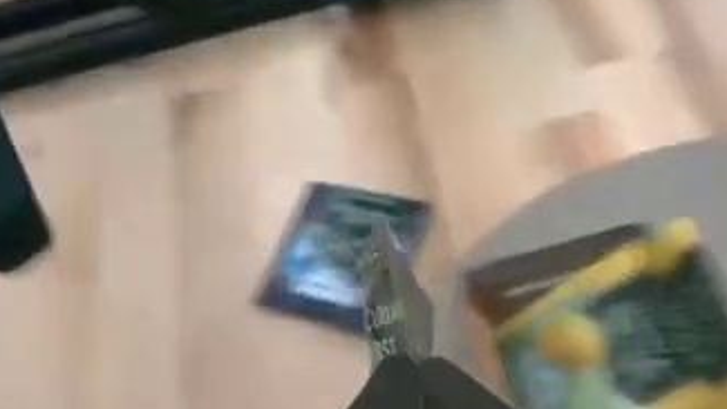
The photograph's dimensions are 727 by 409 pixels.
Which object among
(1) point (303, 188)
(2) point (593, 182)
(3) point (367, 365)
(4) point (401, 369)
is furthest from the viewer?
(1) point (303, 188)

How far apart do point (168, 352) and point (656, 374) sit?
0.722 feet

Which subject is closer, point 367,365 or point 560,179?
point 367,365

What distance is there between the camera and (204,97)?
1.445ft

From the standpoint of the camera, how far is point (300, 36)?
1.491 ft

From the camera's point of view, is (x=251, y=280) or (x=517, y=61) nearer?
(x=251, y=280)

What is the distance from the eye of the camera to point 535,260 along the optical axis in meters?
0.267

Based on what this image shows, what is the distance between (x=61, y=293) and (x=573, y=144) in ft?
0.910

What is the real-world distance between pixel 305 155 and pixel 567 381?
0.197 meters

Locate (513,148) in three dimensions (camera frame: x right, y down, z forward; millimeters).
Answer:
(77, -28, 378)

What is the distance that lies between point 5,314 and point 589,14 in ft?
1.182

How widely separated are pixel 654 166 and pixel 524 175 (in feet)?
0.202

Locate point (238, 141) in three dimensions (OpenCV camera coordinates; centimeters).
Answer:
(-7.1, -3.5, 41.4)

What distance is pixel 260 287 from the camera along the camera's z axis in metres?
0.356

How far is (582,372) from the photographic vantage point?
258 millimetres

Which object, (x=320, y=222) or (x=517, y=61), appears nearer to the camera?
(x=320, y=222)

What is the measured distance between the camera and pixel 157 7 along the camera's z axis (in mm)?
445

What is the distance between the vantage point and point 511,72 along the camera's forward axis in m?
0.407

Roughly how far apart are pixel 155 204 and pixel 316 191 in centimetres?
9.3

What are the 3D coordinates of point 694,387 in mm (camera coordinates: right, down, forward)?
(106, 59, 229)

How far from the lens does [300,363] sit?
0.330m

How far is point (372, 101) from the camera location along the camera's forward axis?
0.413m

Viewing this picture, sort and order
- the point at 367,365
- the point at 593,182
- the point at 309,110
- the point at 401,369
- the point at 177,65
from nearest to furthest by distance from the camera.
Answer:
1. the point at 401,369
2. the point at 367,365
3. the point at 593,182
4. the point at 309,110
5. the point at 177,65
